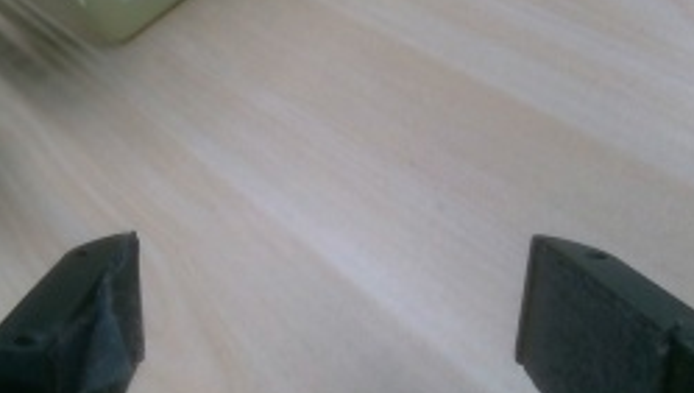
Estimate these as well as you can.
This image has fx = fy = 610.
The camera's distance to point [171, 62] is greater than its distance to point [583, 388] by 149 mm.
By my estimate, point [631, 202] is 174 mm from the camera.
Point [218, 341] lies at roughly 165 mm from the camera.
